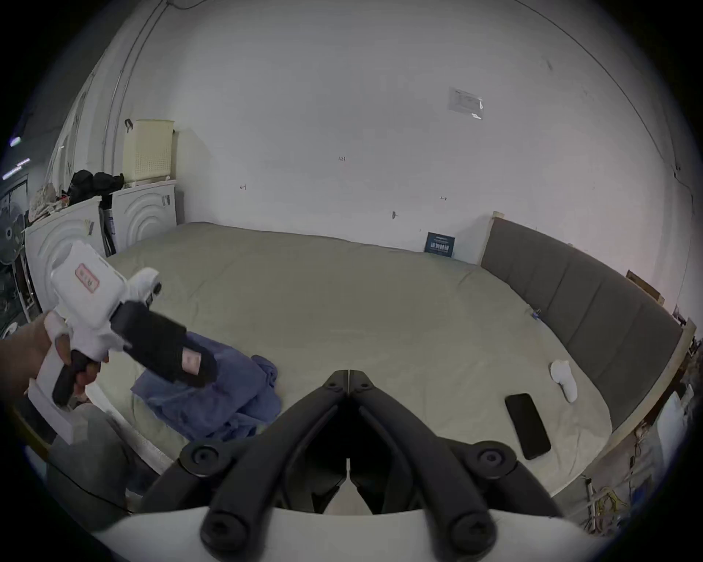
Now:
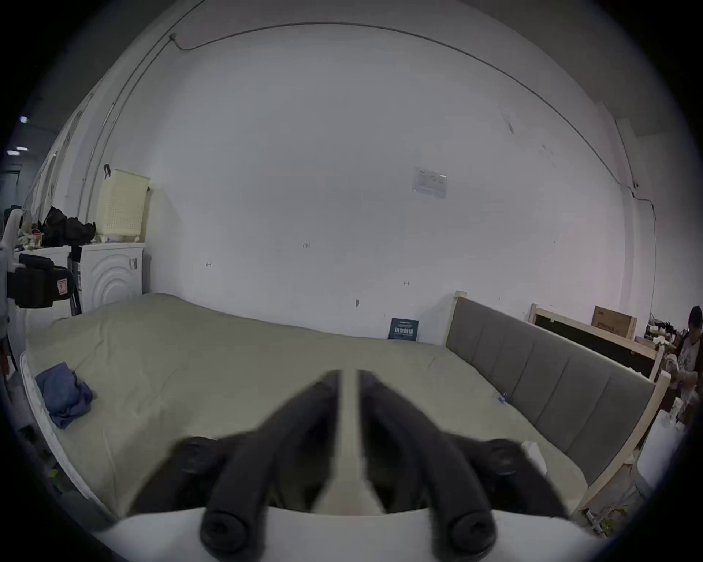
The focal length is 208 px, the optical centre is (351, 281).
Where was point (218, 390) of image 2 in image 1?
[255, 285]
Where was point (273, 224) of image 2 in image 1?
[306, 141]
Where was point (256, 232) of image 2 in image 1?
[289, 151]
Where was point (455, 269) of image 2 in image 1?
[492, 190]
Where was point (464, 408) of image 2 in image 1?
[498, 317]
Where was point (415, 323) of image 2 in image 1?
[451, 240]
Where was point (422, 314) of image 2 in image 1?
[458, 232]
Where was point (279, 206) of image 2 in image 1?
[312, 124]
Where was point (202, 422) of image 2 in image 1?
[236, 311]
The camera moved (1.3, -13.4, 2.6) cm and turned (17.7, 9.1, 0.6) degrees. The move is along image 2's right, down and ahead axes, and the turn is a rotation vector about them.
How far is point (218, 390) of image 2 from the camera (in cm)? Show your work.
Match in image 1: (255, 285)
Lens distortion: too large to triangulate
Depth by eye ≈ 48.0 cm
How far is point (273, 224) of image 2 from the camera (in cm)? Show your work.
Match in image 1: (306, 141)
Lens distortion: too large to triangulate
Depth by eye ≈ 114.4 cm
